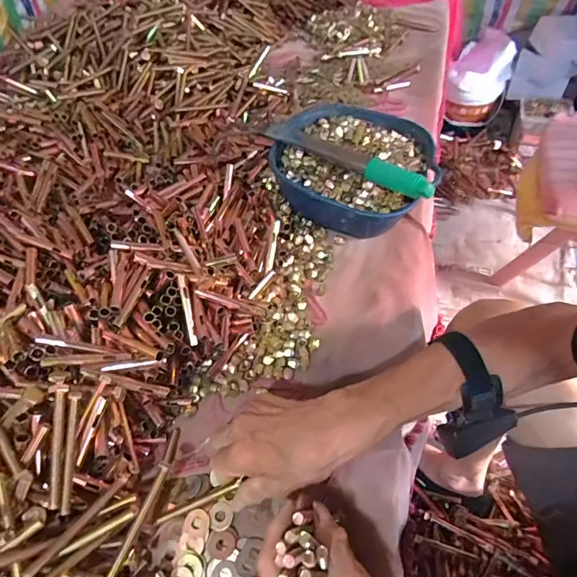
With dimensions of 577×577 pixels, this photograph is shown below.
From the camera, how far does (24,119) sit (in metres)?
0.752

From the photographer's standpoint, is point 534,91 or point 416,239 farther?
point 534,91

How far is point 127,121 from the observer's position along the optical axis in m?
0.771

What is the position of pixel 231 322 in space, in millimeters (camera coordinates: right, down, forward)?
(-69, 42, 509)

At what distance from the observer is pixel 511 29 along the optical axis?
1484mm

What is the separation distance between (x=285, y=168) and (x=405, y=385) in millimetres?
365

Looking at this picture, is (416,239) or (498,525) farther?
(498,525)

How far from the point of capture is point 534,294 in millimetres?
1142

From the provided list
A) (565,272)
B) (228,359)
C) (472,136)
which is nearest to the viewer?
(228,359)

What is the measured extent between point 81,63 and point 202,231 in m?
0.567

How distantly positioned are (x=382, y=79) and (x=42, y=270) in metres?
0.724

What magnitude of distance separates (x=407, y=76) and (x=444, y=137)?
0.670 meters

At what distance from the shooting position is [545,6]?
1419 millimetres

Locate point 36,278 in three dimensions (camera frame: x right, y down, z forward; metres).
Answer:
(-0.319, -0.011, 0.534)

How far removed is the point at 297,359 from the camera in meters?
0.494

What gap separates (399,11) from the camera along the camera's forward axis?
1.084m

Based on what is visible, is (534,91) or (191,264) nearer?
(191,264)

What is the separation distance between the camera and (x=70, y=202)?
0.631m

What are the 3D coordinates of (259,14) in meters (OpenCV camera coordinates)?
(-0.066, -0.624, 1.004)

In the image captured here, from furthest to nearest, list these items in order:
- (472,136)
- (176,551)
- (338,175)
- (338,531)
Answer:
1. (472,136)
2. (338,175)
3. (176,551)
4. (338,531)

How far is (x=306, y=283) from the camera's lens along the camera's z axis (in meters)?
0.566

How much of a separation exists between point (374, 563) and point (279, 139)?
52.2 centimetres

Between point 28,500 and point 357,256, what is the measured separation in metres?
0.460
